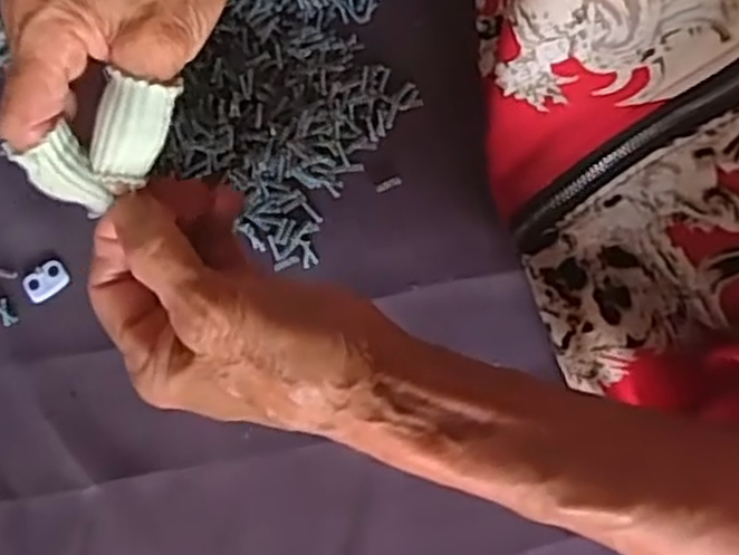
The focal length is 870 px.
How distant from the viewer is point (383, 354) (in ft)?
0.992

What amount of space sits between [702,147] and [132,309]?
207mm

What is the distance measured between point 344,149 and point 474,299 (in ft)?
0.281

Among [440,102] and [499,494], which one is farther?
[440,102]

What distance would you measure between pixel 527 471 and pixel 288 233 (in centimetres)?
14.1

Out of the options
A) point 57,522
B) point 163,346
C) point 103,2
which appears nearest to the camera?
point 103,2

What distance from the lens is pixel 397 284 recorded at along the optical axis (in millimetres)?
381

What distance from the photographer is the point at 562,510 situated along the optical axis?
0.982 feet

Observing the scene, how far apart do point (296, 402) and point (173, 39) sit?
0.125 metres

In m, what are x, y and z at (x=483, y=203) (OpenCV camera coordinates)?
(0.048, -0.033, 0.388)

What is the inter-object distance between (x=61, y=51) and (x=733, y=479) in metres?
0.255

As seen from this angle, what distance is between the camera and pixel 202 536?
36.1 cm

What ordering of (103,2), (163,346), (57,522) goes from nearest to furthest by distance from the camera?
(103,2), (163,346), (57,522)

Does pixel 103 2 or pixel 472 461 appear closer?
pixel 103 2

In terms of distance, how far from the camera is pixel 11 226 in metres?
0.362

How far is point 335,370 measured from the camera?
0.288 m

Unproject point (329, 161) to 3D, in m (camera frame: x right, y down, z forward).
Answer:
(-0.018, -0.051, 0.379)

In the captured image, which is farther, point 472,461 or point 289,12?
point 289,12

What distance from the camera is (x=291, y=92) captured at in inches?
14.84

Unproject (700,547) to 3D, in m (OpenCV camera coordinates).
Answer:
(0.102, 0.084, 0.297)

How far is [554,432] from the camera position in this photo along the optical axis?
12.00 inches

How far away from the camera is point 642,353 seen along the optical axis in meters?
0.363

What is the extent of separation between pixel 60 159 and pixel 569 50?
18.3cm
